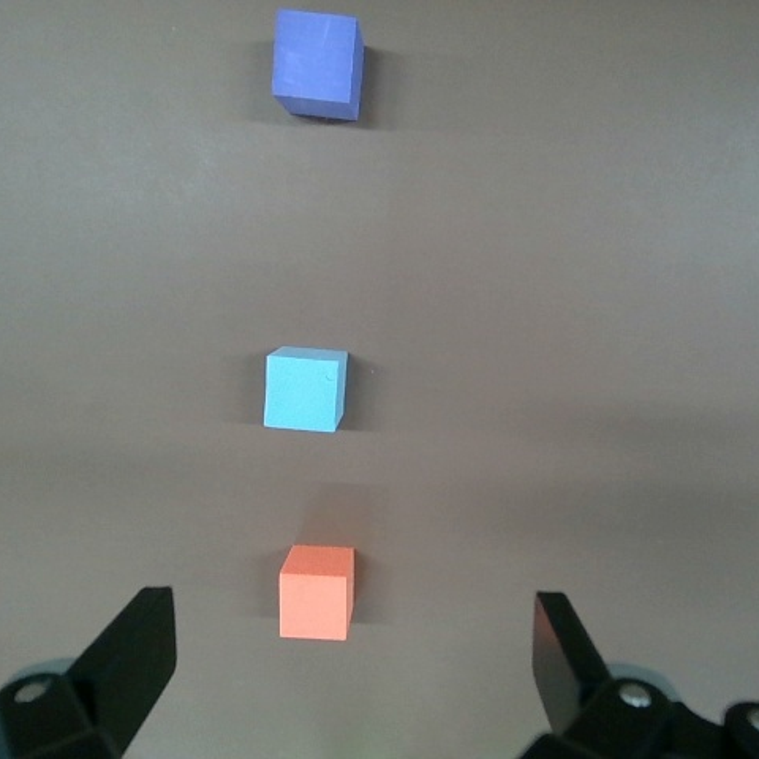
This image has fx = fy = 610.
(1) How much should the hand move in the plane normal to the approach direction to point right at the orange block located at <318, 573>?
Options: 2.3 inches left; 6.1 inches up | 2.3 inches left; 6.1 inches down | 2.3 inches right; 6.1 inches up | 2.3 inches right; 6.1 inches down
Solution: 2.3 inches left; 6.1 inches down
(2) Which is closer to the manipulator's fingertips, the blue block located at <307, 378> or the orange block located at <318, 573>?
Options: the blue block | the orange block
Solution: the blue block
